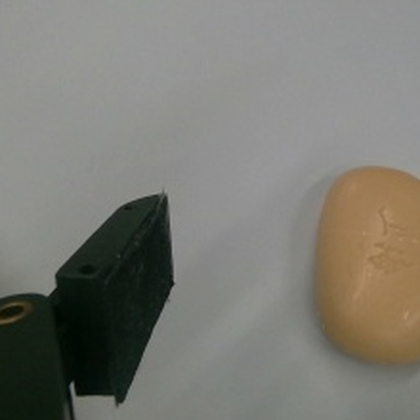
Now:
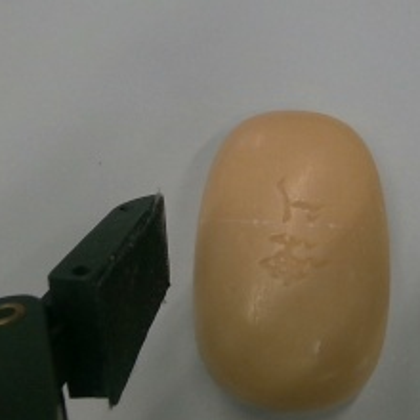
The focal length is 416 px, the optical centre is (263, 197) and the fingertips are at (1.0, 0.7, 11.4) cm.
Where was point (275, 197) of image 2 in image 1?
[377, 219]
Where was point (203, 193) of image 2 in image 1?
[320, 213]
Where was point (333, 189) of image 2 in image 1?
[414, 217]
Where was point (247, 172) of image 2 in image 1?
[356, 201]
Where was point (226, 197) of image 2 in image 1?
[342, 216]
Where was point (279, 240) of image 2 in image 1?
[380, 246]
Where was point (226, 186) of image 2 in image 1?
[341, 209]
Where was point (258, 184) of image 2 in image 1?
[364, 209]
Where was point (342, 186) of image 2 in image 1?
out of view
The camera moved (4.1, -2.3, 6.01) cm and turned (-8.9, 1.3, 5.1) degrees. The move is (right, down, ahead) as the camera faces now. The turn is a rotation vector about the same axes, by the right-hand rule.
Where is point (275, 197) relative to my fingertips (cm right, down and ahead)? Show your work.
Same point in image 1: (377, 219)
Lens distortion: small
With the camera's turn undone = (377, 219) rotated by (8.9, -1.3, -5.1) degrees = (366, 145)
Disparity in x = 366 - 275 = 91 px
Pixels from centre = 366 - 263 = 103 px
Depth = (focal length * move right - pixels from centre * move ahead) / disparity = (416 * 4.1 - 103 * 6.01) / 91 = (1705.6 - 619.03) / 91 = 1086.57 / 91 = 11.9 cm
Right of the camera = (x - centre x) * depth / focal length = (275 - 263) * 11.9 / 416 = 0.3 cm
Down from the camera = (y - centre y) * depth / focal length = (197 - 197) * 11.9 / 416 = 0.0 cm
Offset = (right, down, depth) - fingertips = (0.3, 0.0, 11.9) - (1.0, 0.7, 11.4) = (-0.7, -0.7, 0.5) cm
Between the fingers? maybe
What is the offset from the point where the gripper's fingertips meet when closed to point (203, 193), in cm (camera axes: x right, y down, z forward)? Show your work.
Same point in image 1: (320, 213)
Lens distortion: small
With the camera's turn undone = (320, 213) rotated by (8.9, -1.3, -5.1) degrees = (309, 144)
Disparity in x = 309 - 203 = 106 px
Pixels from centre = 309 - 263 = 46 px
Depth = (focal length * move right - pixels from centre * move ahead) / disparity = (416 * 4.1 - 46 * 6.01) / 106 = (1705.6 - 276.46) / 106 = 1429.14 / 106 = 13.5 cm
Right of the camera = (x - centre x) * depth / focal length = (203 - 263) * 13.5 / 416 = -1.9 cm
Down from the camera = (y - centre y) * depth / focal length = (193 - 197) * 13.5 / 416 = -0.1 cm
Offset = (right, down, depth) - fingertips = (-1.9, -0.1, 13.5) - (1.0, 0.7, 11.4) = (-2.9, -0.8, 2.1) cm
Between the fingers? no
